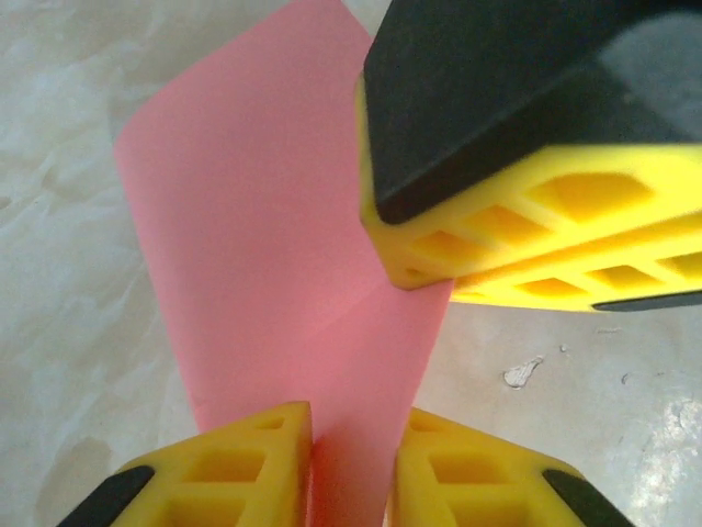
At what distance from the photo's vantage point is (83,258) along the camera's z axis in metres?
0.144

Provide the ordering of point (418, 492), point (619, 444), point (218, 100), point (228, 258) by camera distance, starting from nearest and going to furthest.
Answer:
point (418, 492) → point (619, 444) → point (228, 258) → point (218, 100)

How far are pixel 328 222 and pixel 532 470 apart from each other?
95mm

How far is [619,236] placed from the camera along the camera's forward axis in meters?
0.055

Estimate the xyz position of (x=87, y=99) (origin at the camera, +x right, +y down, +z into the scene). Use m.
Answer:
(-0.101, -0.066, 0.167)

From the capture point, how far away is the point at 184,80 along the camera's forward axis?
166mm

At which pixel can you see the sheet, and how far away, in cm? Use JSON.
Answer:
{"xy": [252, 220], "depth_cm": 14.3}

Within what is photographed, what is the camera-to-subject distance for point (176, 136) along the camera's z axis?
0.515 ft

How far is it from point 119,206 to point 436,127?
13.5cm

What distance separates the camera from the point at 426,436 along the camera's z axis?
2.90 inches

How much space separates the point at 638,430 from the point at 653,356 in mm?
21

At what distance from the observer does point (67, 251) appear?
0.476ft

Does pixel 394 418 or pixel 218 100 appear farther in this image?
pixel 218 100

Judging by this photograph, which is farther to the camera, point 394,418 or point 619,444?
point 619,444

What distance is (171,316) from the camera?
0.134 m

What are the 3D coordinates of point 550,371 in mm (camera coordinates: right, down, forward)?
(58, 29, 120)

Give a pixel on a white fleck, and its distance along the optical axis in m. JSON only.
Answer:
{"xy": [521, 374], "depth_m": 0.120}

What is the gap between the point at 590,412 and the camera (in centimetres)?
11.6

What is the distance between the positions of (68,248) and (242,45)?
0.330ft
